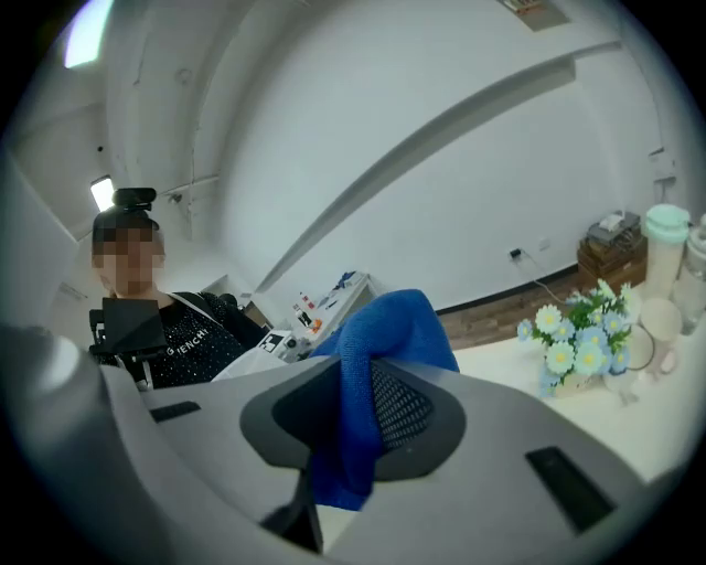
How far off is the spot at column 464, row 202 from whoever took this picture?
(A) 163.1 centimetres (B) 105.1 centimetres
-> B
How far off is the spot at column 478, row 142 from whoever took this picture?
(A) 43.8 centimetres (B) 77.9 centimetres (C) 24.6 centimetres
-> B
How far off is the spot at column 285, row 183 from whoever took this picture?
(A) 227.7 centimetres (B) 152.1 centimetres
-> B
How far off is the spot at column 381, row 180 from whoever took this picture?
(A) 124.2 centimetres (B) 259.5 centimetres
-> A
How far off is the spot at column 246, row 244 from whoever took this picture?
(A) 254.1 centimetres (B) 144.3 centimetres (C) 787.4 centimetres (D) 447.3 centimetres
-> A
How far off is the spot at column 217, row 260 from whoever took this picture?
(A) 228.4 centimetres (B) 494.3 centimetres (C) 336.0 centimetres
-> C
